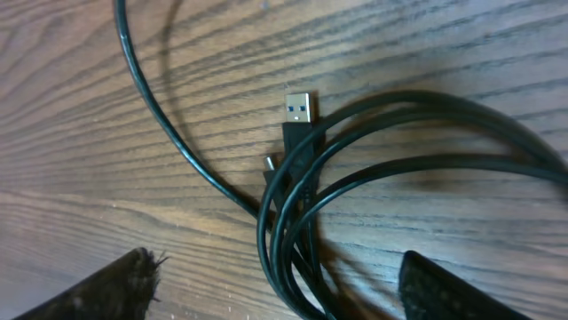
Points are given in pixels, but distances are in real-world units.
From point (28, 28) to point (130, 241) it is 158 millimetres.
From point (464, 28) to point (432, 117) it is 32 millimetres.
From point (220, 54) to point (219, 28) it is 12 millimetres.
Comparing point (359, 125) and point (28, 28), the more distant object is point (28, 28).
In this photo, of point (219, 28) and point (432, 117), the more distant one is point (219, 28).
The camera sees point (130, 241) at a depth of 200 millimetres.
